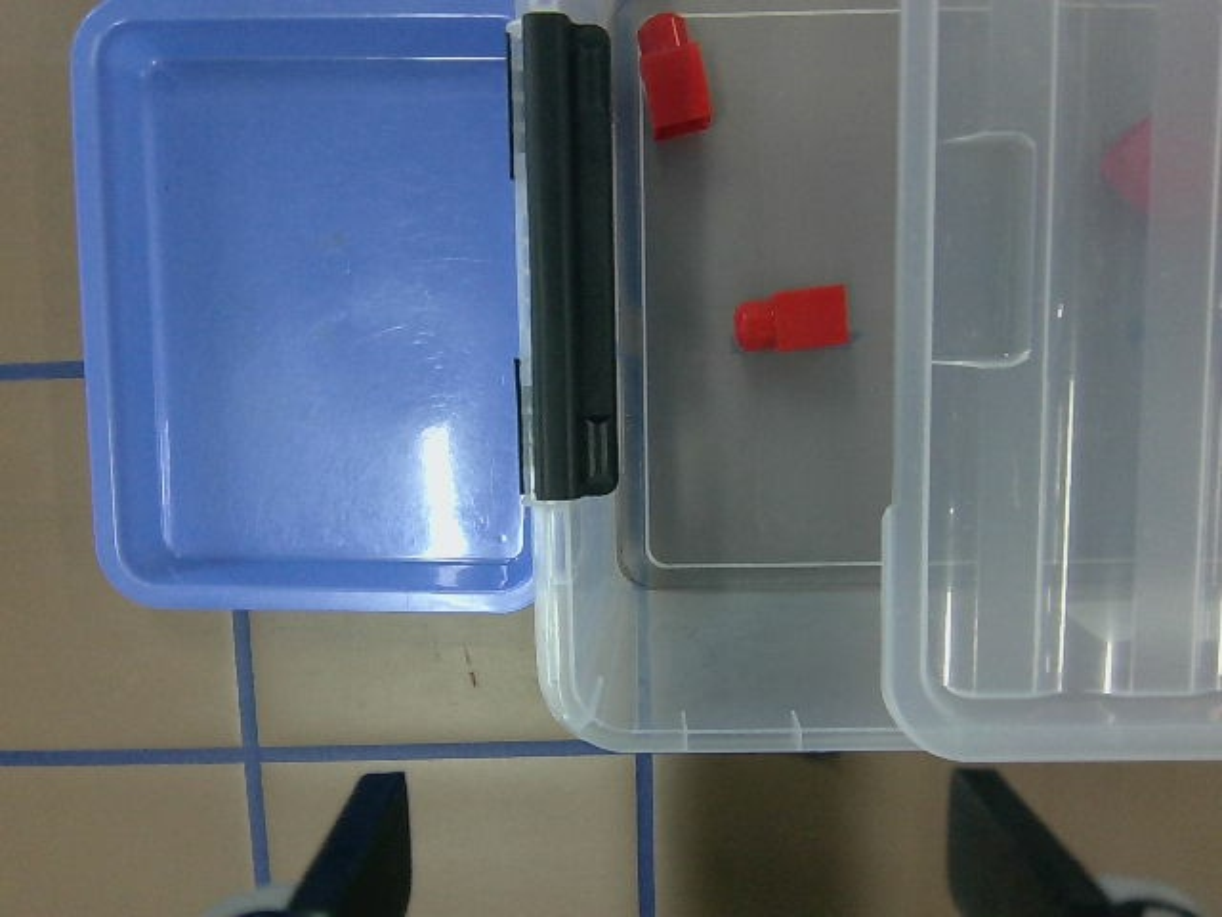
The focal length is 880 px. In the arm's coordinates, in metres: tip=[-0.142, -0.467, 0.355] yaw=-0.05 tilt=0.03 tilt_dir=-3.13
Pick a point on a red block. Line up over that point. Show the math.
Red block: pixel (673, 62)
Spot straight below the gripper: (654, 496)
Gap right in the image ≈ 0.010 m
Gap up in the image ≈ 0.229 m
Image right, in the arm's axes = (cos(yaw), sin(yaw)) = (cos(-0.05), sin(-0.05)) = (0.999, -0.050)
Image up, in the arm's axes = (-sin(yaw), cos(yaw)) = (0.050, 0.999)
Move = gap right · image right + gap up · image up = 0.010 · (0.999, -0.050) + 0.229 · (0.050, 0.999) = (0.021, 0.228) m
New position = tip + move = (-0.142, -0.467) + (0.021, 0.228) = (-0.121, -0.239) m
Distance to move = √(0.021² + 0.228²) = 0.229 m
Lined up before the move (within 0.02 m)? 0.229 ≥ 0.02, so no
